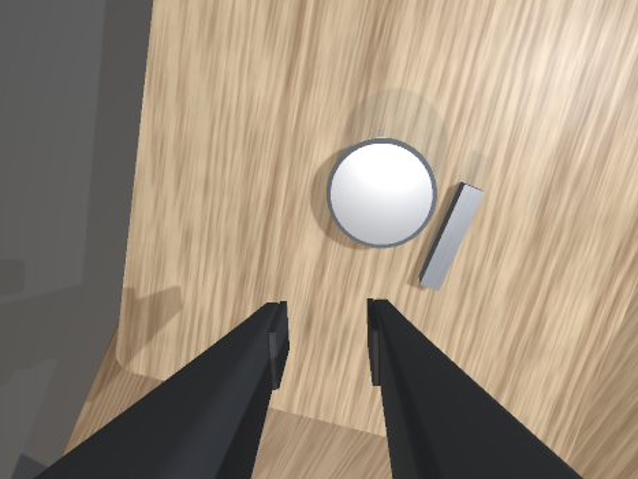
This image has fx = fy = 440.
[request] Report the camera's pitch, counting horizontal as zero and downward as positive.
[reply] around 74°
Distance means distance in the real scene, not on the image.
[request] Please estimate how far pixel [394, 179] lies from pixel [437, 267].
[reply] around 8 centimeters
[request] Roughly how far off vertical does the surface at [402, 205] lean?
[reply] around 90°
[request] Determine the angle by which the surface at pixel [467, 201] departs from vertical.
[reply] around 89°
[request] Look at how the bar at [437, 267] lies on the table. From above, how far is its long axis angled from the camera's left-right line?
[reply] around 70°
